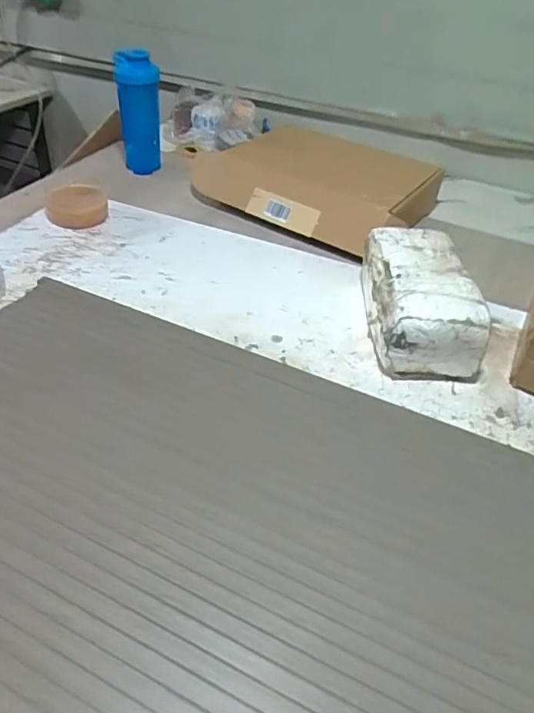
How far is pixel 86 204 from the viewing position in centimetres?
101.2

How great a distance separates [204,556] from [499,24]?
1.279 metres

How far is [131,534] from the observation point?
1.427 feet

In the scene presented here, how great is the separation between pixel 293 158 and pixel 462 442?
75.9 centimetres

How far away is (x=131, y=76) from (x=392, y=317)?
2.506ft

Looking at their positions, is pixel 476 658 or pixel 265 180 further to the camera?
pixel 265 180

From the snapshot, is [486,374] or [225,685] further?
[486,374]

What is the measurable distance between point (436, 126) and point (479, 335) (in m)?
0.700

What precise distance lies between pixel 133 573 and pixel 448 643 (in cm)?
23.3

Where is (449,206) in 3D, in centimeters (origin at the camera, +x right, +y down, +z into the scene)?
(38.6, -31.7, 114.6)

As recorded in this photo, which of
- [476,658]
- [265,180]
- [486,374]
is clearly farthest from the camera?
[265,180]

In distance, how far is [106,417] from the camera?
1.724 feet

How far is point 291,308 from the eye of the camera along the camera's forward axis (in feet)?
2.635

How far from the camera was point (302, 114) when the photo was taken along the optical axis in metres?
1.358

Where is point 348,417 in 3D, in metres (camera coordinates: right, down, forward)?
(0.080, 0.060, 0.534)

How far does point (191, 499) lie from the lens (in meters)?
0.463

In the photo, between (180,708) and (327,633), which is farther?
(327,633)

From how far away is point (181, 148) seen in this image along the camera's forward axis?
4.328ft

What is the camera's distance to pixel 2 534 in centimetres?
42.3

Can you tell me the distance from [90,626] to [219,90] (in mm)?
1391

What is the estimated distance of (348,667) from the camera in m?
0.371

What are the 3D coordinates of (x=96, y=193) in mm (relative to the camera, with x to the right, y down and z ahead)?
(-323, -309, 1012)

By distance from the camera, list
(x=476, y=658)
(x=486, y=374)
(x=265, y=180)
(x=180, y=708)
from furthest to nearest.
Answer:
(x=265, y=180) > (x=486, y=374) > (x=476, y=658) > (x=180, y=708)
